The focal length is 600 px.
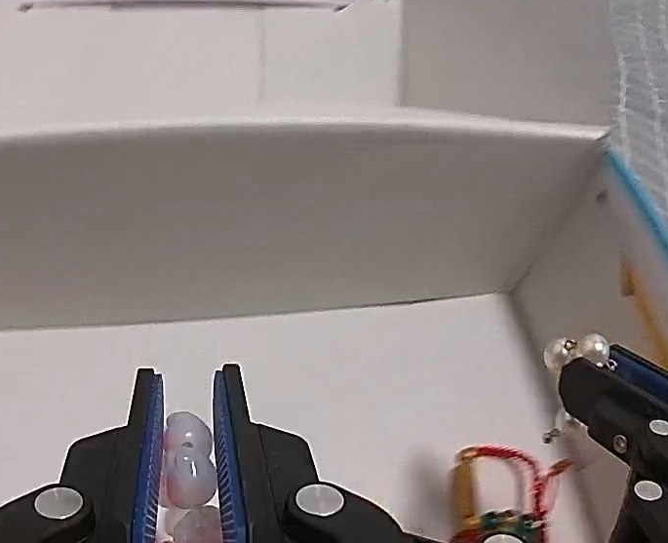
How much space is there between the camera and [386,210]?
0.258m

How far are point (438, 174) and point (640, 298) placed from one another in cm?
11.1

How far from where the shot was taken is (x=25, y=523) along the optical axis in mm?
63

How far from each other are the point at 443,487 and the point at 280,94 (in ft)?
0.964

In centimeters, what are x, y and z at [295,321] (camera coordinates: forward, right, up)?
(30.2, -1.9, -2.5)

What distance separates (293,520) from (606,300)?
0.797 feet

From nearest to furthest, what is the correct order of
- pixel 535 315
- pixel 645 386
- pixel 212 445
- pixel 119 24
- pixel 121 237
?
1. pixel 212 445
2. pixel 645 386
3. pixel 121 237
4. pixel 535 315
5. pixel 119 24

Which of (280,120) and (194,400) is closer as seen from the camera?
(280,120)

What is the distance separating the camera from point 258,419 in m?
0.264

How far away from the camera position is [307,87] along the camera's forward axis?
1.419 ft

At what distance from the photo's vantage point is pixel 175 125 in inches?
7.58

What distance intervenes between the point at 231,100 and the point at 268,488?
37.0 centimetres

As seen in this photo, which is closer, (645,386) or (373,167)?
(645,386)

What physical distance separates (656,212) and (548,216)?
0.212 ft

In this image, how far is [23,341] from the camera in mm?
253

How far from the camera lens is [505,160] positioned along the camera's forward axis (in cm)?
25.3

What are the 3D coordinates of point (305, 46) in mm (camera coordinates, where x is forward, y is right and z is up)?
(426, -16, 167)

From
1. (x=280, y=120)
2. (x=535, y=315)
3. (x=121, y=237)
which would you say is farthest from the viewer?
(x=535, y=315)

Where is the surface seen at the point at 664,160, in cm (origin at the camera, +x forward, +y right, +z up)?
(55.7, 35.6, 10.8)

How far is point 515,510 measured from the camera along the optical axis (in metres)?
0.264

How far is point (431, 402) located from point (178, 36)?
0.964 feet

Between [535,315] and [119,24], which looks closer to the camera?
[535,315]

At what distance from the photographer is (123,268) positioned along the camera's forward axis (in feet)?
0.791
